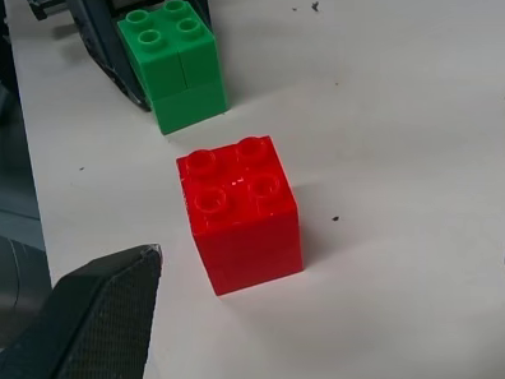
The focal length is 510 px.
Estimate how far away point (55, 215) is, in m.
0.191
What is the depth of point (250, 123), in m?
0.212
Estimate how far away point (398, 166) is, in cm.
19.0
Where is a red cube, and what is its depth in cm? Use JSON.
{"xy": [240, 204], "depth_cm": 14.3}
